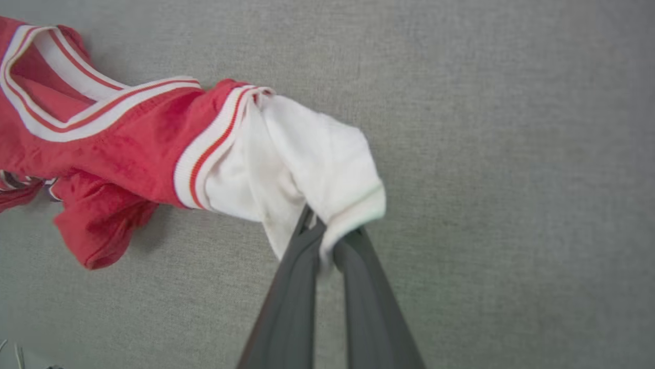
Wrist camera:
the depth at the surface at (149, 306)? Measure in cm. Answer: The surface at (149, 306) sits about 17.9 cm away.
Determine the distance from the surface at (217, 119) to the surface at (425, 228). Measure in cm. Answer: 12.8 cm
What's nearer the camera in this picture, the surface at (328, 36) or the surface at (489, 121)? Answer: Going with the surface at (489, 121).
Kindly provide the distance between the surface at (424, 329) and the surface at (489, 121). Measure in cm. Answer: Roughly 12.8 cm.
